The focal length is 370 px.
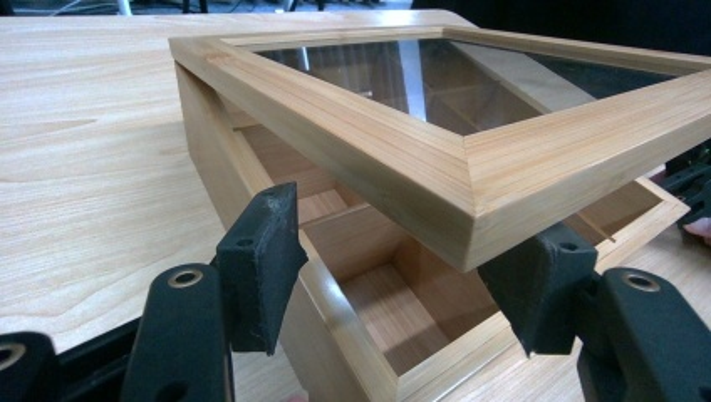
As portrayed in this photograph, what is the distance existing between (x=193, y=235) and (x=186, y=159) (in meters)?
0.071

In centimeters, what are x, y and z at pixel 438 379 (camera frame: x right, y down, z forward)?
(2.6, 5.7, 11.5)

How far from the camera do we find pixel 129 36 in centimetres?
37.4

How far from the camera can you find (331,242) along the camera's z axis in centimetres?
17.0

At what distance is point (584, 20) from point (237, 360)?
1.439m

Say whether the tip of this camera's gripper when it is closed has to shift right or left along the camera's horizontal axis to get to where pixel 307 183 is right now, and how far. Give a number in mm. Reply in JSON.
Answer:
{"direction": "left", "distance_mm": 41}

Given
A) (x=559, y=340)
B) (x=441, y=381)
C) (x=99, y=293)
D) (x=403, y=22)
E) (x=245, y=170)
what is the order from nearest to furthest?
(x=559, y=340) → (x=441, y=381) → (x=245, y=170) → (x=99, y=293) → (x=403, y=22)

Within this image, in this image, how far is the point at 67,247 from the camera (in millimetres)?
202

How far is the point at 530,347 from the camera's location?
0.247 feet

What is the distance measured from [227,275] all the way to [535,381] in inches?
7.64

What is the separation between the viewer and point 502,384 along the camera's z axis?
0.193 metres

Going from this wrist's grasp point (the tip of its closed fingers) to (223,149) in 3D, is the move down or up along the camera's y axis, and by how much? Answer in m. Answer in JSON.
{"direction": "up", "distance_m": 0.032}

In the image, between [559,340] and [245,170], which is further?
[245,170]

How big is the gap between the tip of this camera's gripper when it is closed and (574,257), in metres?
0.055

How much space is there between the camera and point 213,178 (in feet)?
0.709

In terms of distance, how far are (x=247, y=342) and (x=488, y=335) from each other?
8.8cm

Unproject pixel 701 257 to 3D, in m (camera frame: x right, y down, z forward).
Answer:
(0.283, 0.046, 0.295)

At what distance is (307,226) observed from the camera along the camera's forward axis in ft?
0.495

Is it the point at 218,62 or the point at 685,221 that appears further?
the point at 685,221

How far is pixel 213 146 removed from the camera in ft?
0.632

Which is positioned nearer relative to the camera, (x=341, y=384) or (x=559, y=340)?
(x=559, y=340)

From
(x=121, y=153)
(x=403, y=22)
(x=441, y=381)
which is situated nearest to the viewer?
(x=441, y=381)

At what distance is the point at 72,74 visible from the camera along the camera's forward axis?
0.311 meters

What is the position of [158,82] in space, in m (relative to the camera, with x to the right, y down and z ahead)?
(-0.177, -0.107, 0.325)

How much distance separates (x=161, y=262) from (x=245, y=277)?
16.2 centimetres

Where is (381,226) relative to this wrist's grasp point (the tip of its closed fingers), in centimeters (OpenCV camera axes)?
(0.4, 0.6, 7.4)
